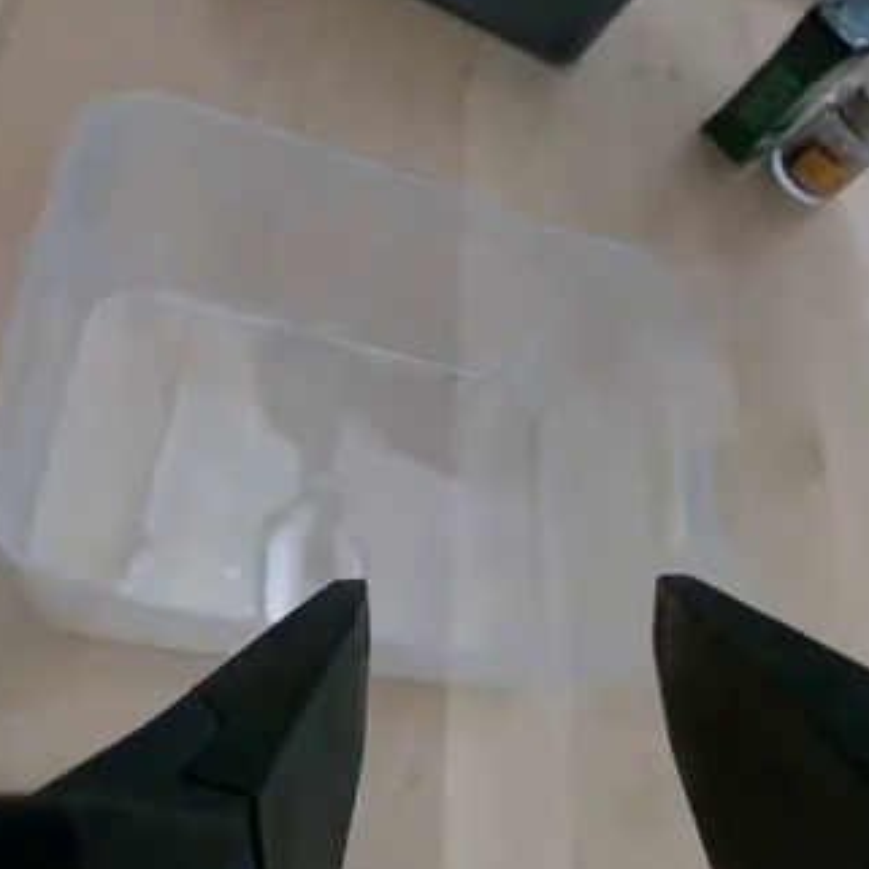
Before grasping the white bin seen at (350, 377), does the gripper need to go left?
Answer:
Yes
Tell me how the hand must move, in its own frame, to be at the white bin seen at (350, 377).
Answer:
3.6 centimetres to the left; 3.1 centimetres down; 22.1 centimetres forward
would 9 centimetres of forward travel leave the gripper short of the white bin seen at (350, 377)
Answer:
Yes
